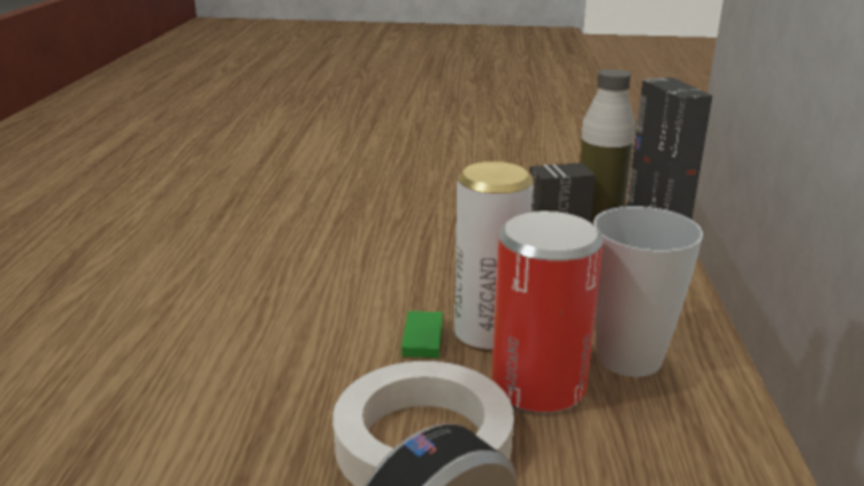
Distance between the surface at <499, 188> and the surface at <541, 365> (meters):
0.122
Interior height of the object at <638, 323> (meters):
0.105
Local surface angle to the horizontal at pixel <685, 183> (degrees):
90
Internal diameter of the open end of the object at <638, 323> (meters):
0.071
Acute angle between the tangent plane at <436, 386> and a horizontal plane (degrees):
89
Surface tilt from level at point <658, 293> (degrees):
84
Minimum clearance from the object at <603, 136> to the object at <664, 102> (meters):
0.008
